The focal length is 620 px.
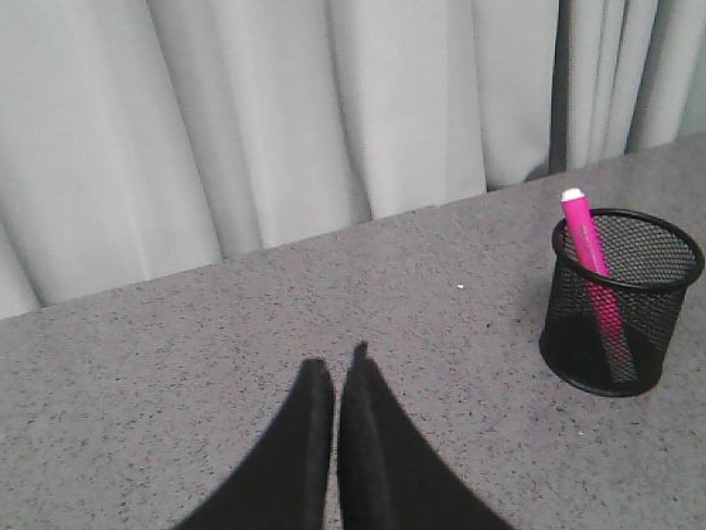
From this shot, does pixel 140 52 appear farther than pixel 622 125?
No

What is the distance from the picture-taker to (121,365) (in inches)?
18.35

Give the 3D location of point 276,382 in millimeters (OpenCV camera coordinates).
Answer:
(-55, 83, 448)

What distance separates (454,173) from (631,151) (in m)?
0.275

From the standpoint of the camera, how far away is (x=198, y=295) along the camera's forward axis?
1.732 feet

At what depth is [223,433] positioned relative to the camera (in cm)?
41.4

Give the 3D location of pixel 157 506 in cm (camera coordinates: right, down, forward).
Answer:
(-11.5, 14.1, 37.5)

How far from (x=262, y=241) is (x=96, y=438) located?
0.234 m

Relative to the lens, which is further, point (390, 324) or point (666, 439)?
point (390, 324)

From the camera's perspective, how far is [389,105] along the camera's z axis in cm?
54.7

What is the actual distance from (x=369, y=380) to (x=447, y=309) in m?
0.407

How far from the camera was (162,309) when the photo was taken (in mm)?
515

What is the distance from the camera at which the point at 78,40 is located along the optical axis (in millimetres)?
400

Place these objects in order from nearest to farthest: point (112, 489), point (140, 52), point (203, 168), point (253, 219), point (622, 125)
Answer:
point (112, 489), point (140, 52), point (203, 168), point (253, 219), point (622, 125)

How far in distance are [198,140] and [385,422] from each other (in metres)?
0.465

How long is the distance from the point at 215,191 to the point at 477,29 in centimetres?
28.8

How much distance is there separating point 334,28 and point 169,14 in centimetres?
13.9

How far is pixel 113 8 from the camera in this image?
1.311ft

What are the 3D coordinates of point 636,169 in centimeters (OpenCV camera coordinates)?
(29.8, -10.1, 66.2)

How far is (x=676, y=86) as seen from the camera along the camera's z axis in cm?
69.0

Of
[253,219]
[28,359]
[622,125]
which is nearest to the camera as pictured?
[28,359]

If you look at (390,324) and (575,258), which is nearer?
(575,258)

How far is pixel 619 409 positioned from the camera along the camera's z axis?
417mm
